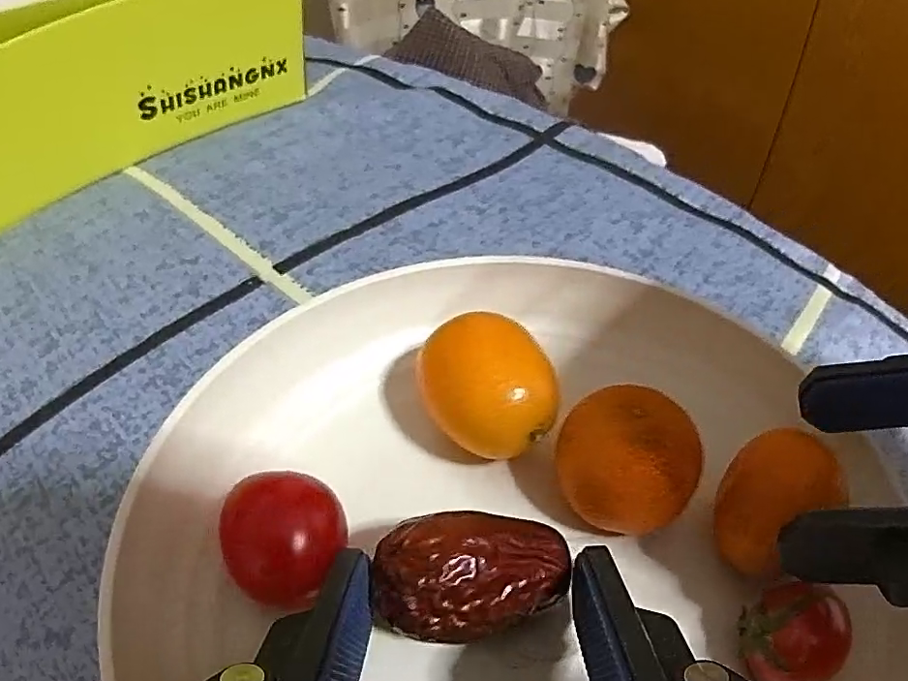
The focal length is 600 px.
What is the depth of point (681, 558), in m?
0.141
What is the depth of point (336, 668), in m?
0.085
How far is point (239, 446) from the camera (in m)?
0.139
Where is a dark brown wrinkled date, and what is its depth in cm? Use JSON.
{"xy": [448, 573], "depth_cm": 10.6}
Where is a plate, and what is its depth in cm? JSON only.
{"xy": [314, 394], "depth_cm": 15.5}
